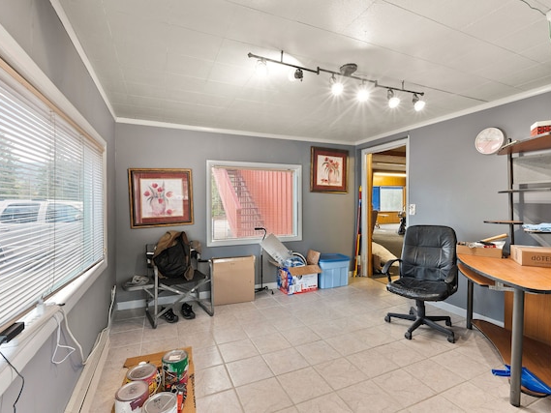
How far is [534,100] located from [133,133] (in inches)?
173

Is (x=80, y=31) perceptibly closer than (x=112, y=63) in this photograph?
Yes

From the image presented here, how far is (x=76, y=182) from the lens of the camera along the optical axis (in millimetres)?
1884

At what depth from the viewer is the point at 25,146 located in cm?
118

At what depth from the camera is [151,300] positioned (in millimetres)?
3528

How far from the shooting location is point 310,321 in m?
3.04

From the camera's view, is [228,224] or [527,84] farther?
[228,224]

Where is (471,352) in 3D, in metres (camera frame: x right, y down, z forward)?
(1.76, 1.31, 2.38)

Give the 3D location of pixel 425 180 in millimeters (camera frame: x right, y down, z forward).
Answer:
(2026, -351, 3586)

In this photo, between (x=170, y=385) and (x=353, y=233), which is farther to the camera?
(x=353, y=233)

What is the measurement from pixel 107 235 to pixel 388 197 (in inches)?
323

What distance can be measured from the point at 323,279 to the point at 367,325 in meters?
1.28

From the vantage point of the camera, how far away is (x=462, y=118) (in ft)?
10.3

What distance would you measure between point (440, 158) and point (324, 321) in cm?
249

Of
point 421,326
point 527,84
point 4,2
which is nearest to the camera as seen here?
point 4,2

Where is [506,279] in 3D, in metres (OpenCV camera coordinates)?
(1.52, 0.48, 1.74)

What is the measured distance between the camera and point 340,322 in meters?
3.00

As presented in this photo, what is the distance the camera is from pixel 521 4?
1.45 meters

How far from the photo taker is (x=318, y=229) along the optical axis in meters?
4.58

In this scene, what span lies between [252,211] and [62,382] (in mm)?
2887

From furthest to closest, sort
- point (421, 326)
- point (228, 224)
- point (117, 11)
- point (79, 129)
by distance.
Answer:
point (228, 224) > point (421, 326) > point (79, 129) > point (117, 11)

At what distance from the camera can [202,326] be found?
2953mm

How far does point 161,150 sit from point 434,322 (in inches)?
149
